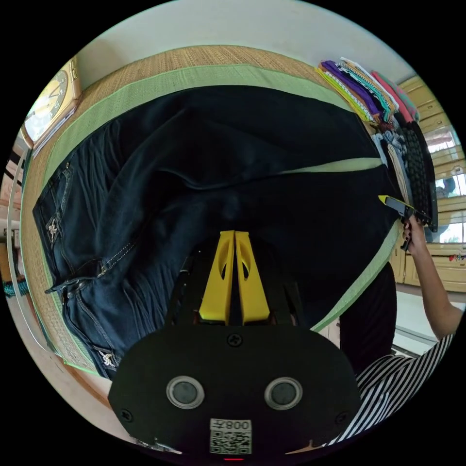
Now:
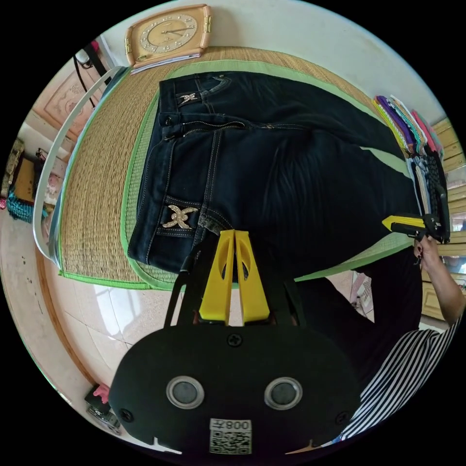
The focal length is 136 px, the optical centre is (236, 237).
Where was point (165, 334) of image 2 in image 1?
on the gripper
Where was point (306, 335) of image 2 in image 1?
on the gripper
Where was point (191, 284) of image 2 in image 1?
on the gripper
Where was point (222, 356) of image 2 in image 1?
on the gripper
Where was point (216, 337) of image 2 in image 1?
on the gripper
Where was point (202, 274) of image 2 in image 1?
on the gripper
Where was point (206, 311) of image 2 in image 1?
on the gripper
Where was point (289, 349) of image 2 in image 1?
on the gripper
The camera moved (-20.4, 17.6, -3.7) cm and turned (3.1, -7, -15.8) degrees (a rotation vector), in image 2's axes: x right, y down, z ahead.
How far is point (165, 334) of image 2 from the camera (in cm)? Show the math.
Same point in image 1: it moves with the camera, so can't triangulate
Depth ≈ 4.6 cm
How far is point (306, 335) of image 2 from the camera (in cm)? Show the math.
Same point in image 1: it moves with the camera, so can't triangulate
Depth ≈ 4.6 cm
